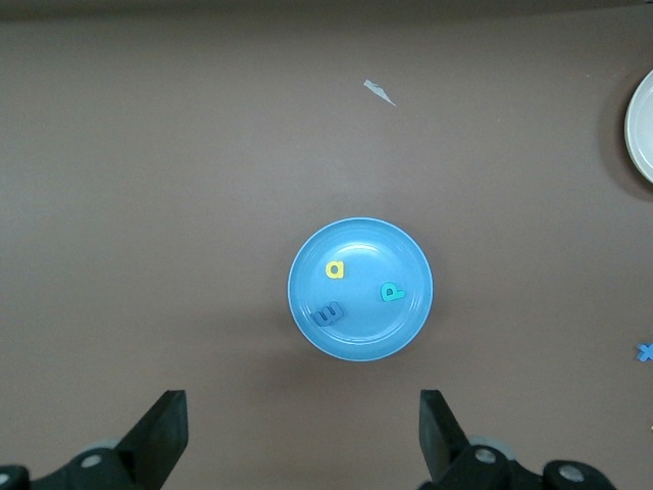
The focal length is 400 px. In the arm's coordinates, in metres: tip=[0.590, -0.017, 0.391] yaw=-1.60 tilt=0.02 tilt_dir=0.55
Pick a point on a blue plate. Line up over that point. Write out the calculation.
Blue plate: at (357, 240)
Where the gripper would land: (325, 273)
Offset right in the picture ≈ 0.046 m
Offset up in the picture ≈ 0.045 m
Picture right, in the arm's axes = (cos(yaw), sin(yaw)) = (cos(-1.60), sin(-1.60)) = (-0.029, -1.000)
Picture up, in the arm's axes = (-sin(yaw), cos(yaw)) = (1.000, -0.029)
Move = offset right · picture right + offset up · picture up = 0.046 · (-0.029, -1.000) + 0.045 · (1.000, -0.029) = (0.044, -0.047) m
Goal = tip + move = (0.590, -0.017) + (0.044, -0.047) = (0.634, -0.064) m
Distance to move = √(0.044² + (-0.047)²) = 0.064 m
Lined up before the move (within 0.02 m)? 0.064 ≥ 0.02, so no
